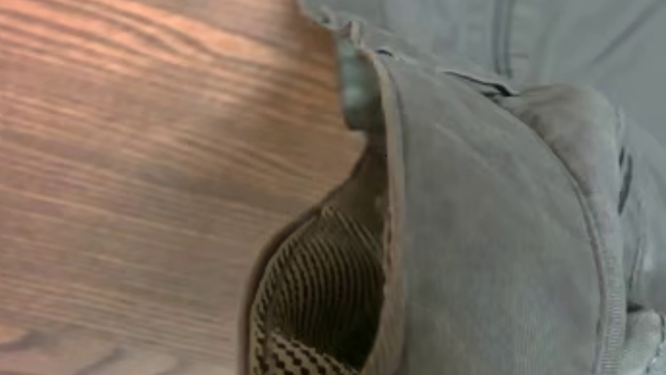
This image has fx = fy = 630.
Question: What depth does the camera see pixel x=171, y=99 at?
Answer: ~31.4 cm

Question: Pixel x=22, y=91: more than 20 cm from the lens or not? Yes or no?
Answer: Yes

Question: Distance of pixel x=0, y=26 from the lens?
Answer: ~30.9 cm

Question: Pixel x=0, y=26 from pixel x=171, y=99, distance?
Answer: ~7.7 cm

